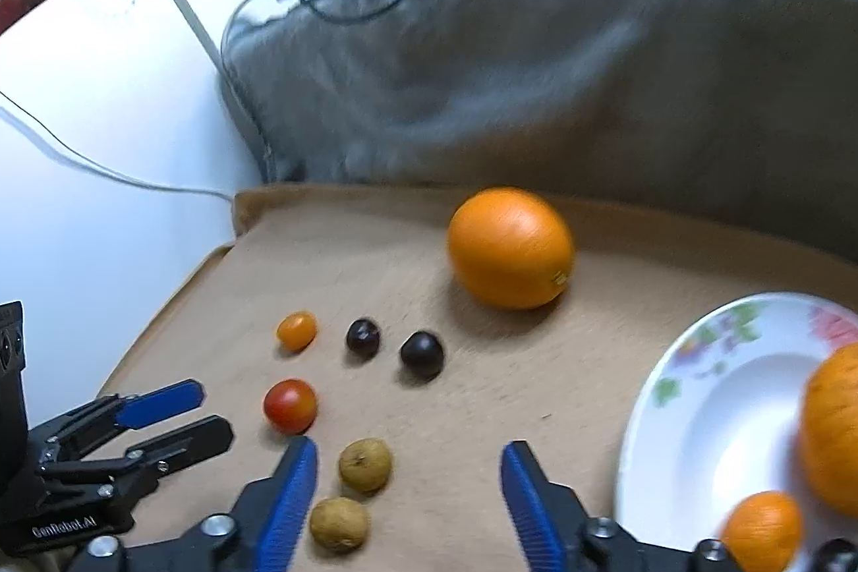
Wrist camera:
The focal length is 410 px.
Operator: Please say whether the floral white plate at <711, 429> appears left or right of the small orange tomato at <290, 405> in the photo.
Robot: right
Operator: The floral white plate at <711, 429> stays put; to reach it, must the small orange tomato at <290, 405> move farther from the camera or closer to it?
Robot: closer
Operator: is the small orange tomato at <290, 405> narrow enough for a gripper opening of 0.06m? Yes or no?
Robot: yes
